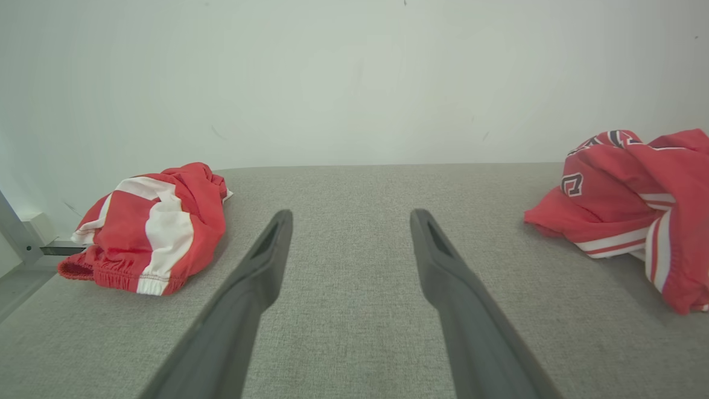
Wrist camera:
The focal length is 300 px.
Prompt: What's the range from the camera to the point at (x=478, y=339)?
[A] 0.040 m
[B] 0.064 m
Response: B

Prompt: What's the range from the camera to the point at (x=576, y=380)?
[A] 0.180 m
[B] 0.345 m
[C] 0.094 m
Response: A

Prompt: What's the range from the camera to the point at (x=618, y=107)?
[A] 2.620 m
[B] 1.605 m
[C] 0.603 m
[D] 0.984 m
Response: C

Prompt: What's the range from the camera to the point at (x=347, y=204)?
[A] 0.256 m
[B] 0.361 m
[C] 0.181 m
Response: B

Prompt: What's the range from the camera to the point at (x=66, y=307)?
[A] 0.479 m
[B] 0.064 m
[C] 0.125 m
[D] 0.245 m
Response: D

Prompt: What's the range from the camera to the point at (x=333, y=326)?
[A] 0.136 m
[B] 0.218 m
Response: B

